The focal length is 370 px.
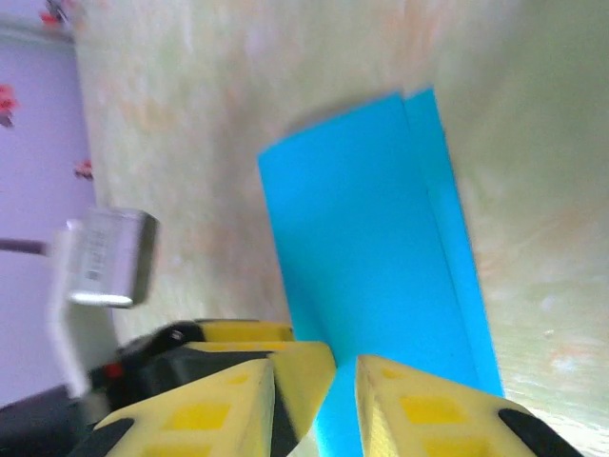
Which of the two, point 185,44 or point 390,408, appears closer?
point 390,408

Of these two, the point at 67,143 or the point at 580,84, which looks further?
the point at 67,143

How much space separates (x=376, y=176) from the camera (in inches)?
6.40

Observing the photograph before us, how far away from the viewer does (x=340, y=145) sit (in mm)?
173

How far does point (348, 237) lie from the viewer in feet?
0.560

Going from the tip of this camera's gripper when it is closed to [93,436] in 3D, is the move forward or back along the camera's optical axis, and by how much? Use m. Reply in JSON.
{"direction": "back", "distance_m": 0.033}

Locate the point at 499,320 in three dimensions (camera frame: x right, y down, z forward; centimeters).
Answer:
(7.0, 3.3, 13.4)

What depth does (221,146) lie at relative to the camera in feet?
0.896

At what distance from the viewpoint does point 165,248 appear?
1.248 ft

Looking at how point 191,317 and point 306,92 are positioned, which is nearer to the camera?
point 306,92

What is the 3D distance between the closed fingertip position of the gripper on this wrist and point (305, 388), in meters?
0.062

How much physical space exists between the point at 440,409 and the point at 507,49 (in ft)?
0.383

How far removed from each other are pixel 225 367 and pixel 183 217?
22.5 cm

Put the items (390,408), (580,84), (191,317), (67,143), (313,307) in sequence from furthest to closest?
(67,143) > (191,317) > (313,307) > (580,84) > (390,408)

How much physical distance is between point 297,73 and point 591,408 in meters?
0.192

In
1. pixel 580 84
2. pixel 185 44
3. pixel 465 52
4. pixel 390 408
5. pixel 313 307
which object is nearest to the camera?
pixel 390 408

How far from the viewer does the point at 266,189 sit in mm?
200

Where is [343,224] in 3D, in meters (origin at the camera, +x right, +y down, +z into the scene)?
(0.017, -0.002, 0.172)

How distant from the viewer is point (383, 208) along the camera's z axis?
0.528 feet

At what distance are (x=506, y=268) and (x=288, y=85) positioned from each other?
0.148 meters

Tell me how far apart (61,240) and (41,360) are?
1.850 feet

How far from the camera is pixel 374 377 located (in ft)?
0.253

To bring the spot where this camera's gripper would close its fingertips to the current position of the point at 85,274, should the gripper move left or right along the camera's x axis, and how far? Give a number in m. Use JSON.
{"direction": "left", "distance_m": 0.094}

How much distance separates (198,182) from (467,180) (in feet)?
0.748

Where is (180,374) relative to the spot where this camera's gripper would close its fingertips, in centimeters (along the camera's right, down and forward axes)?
(-4.9, 1.8, 4.5)

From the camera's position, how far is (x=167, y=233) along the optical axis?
37.0 centimetres

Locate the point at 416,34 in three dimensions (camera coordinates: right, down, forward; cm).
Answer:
(4.4, -7.8, 14.8)
